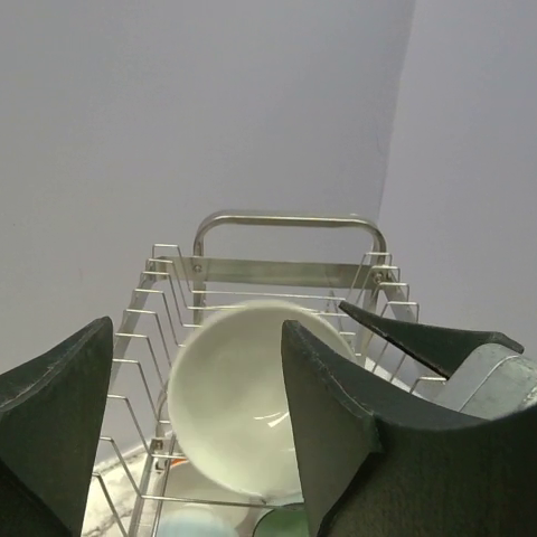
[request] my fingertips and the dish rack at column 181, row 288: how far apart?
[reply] Approximately 37.5 centimeters
